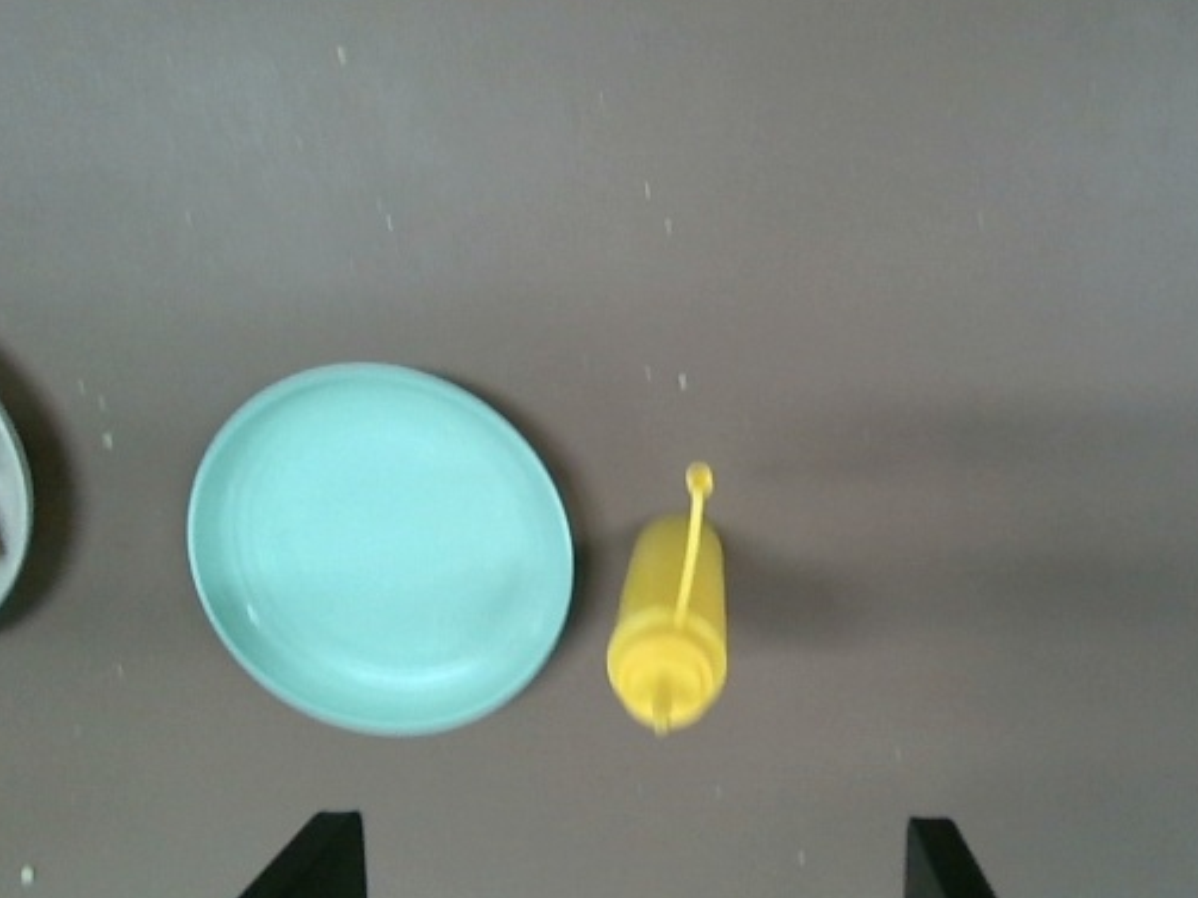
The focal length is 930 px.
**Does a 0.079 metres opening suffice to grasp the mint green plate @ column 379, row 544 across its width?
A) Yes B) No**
B

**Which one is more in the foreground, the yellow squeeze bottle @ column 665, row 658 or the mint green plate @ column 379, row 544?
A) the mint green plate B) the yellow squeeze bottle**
B

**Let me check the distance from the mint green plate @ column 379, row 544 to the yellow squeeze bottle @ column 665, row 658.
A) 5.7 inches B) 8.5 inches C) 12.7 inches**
B

